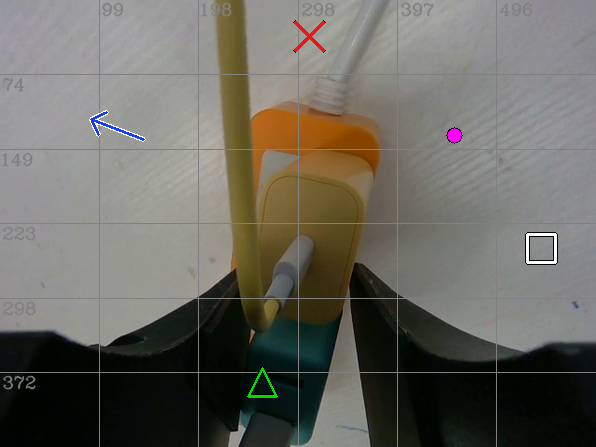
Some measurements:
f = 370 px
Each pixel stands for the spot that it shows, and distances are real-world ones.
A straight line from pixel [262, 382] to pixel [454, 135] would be 117mm long.
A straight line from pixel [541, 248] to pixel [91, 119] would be 214mm long.
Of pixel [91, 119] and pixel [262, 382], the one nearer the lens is pixel [262, 382].
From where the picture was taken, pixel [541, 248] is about 157mm away.
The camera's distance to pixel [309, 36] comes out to 143mm.
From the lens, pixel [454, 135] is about 147mm away.
